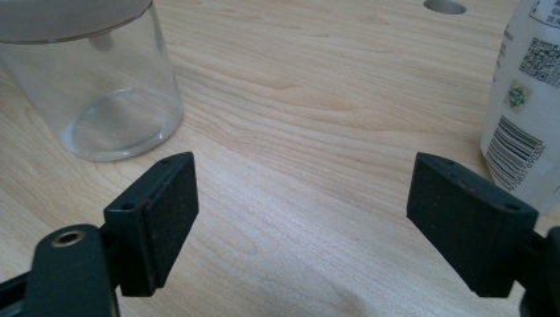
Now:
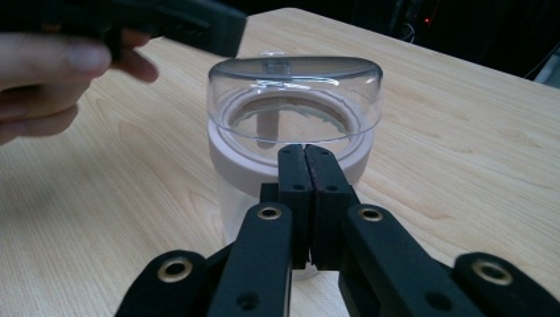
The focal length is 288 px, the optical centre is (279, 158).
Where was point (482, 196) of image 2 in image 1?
[330, 66]
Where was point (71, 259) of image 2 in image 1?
out of view
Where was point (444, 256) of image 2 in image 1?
[284, 114]
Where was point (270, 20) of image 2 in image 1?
out of view
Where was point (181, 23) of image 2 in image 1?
moved
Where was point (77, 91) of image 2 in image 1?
out of view
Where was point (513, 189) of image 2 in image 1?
[358, 57]
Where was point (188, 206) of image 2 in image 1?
[22, 121]
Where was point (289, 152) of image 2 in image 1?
moved
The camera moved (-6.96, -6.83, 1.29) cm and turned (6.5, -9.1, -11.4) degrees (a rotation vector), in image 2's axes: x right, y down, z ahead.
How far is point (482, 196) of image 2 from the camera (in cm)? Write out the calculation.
Same point in image 1: (330, 66)
Lens distortion: small
Corrected for the turn = (330, 66) rotated by (-6.5, 9.1, 11.4) degrees = (391, 114)
Parallax in x = 391 - 482 = -91 px
Pixels from centre = 391 - 279 = 112 px
Depth = (focal length * move right - pixels from centre * move ahead) / parallax = (288 * (-6.96) - 112 * 1.29) / (-91) = (-2004.48 - 144.48) / (-91) = -2148.96 / (-91) = 23.6 cm
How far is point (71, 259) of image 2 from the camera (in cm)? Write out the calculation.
Same point in image 1: out of view, so can't triangulate
Depth ~ 17.7 cm
